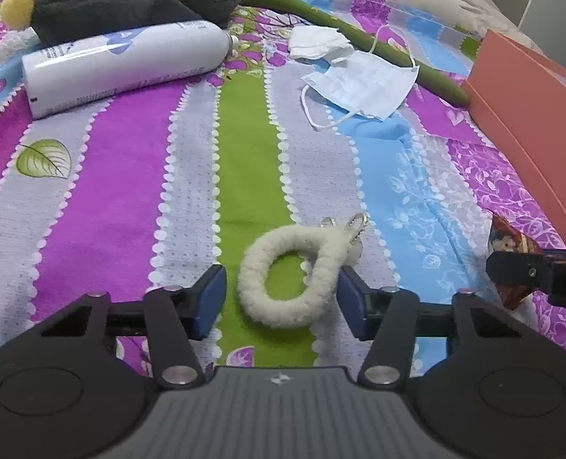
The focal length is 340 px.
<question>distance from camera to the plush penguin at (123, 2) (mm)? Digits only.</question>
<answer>265</answer>
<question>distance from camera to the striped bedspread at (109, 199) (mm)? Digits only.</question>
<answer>190</answer>
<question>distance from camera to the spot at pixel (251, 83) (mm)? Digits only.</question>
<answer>325</answer>
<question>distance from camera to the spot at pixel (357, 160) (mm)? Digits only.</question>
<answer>257</answer>
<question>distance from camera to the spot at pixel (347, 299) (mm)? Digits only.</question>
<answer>127</answer>
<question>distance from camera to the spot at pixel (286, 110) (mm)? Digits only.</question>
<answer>299</answer>
